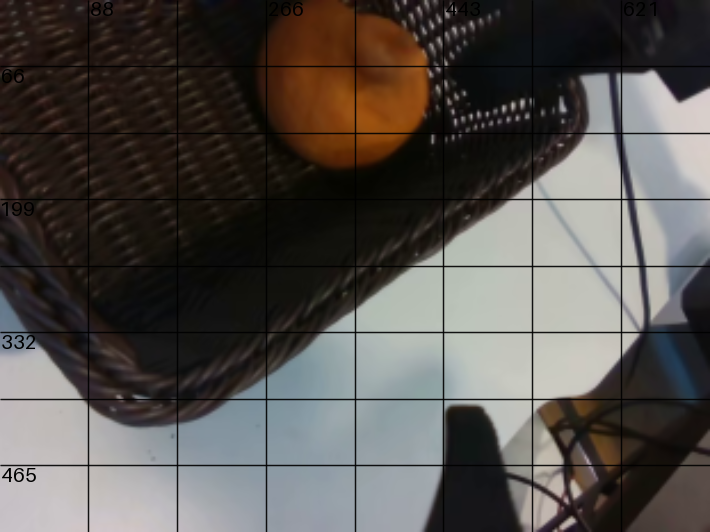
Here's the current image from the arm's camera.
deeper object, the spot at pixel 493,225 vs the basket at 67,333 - The spot at pixel 493,225.
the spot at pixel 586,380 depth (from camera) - 30.8 cm.
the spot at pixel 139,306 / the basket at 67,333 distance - 5.2 cm.
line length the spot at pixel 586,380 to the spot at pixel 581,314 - 3.5 cm.
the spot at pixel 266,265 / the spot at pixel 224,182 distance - 3.3 cm.
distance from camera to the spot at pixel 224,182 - 20.1 cm.
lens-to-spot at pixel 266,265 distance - 19.8 cm.
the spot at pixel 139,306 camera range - 18.2 cm.
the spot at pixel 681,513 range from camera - 28.8 cm.
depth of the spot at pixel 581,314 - 31.1 cm.
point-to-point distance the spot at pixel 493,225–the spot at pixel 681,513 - 17.2 cm.
